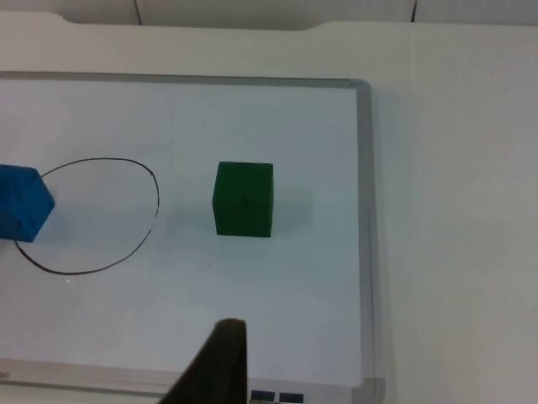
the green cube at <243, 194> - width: 5.0 cm
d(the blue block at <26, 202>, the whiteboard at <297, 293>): 24.5 cm
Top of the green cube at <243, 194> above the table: 5.7 cm
